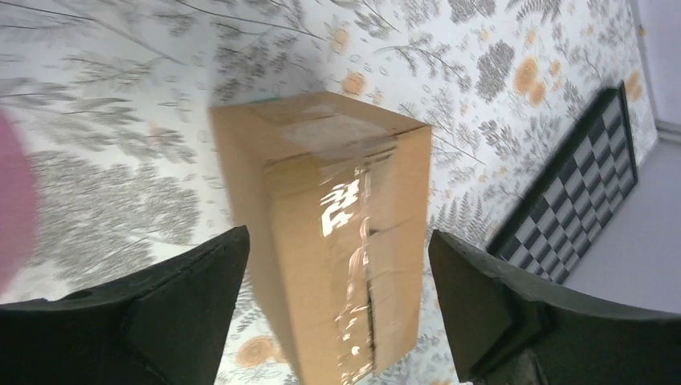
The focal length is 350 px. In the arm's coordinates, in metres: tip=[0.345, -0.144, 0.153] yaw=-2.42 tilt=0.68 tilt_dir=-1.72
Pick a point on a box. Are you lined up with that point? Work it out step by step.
Box: at (324, 156)
Where the gripper would land if it went straight down: (314, 219)
Gap right in the picture ≈ 0.007 m
Gap up in the picture ≈ 0.030 m
Picture right, in the arm's axes = (cos(yaw), sin(yaw)) = (cos(-2.42), sin(-2.42)) = (-0.751, -0.661)
Picture up, in the arm's axes = (-sin(yaw), cos(yaw)) = (0.661, -0.751)
Move = gap right × picture right + gap up × picture up = 0.007 × (-0.751, -0.661) + 0.030 × (0.661, -0.751) = (0.015, -0.027) m
Target = tip + move = (0.345, -0.144) + (0.015, -0.027) = (0.360, -0.171) m
Distance to move = √(0.015² + (-0.027)²) = 0.031 m
Lined up (within 0.02 m)? 0.031 ≥ 0.02, so no
